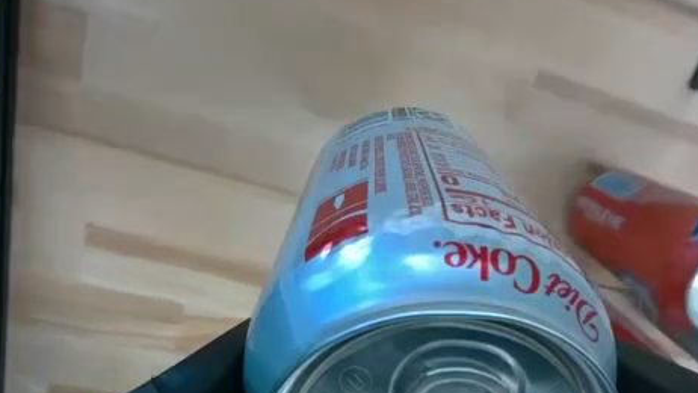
Query: How close are the fingertips to the silver Diet Coke can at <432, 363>, distance-wise? (Unit: centimeters) A rough figure will do. Digits only.
Result: 4
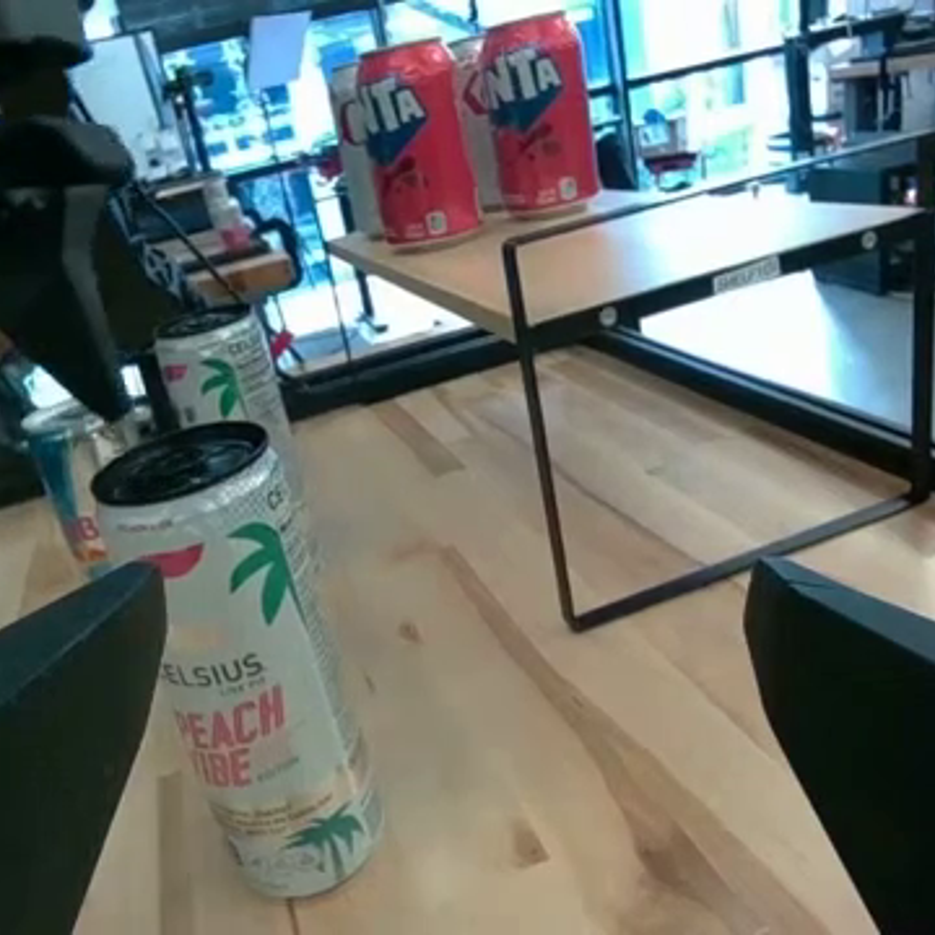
Query: How close are the fingertips to the silver can at <214, 377>, distance-wise? (Unit: centimeters) A rough figure will do. Digits only.
Result: 34
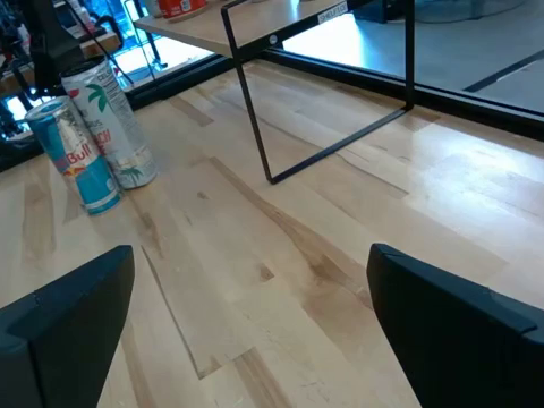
Query: How close are the fingertips to the tabletop cans, distance-wise? (Unit: centimeters) A rough figure will do. Digits only.
Result: 37
